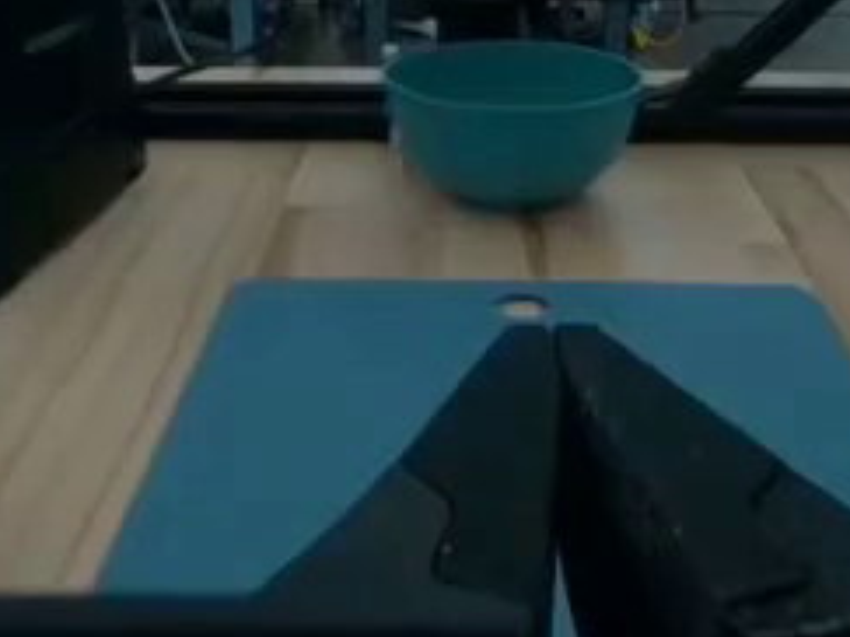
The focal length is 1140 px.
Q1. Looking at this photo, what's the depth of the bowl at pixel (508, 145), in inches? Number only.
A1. 24.7

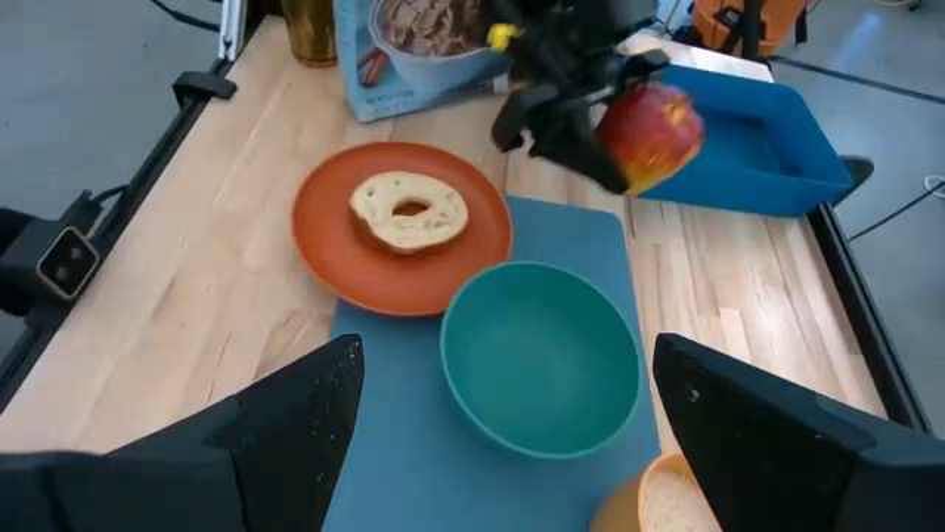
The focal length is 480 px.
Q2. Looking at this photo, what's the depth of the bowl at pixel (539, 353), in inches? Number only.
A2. 15.7

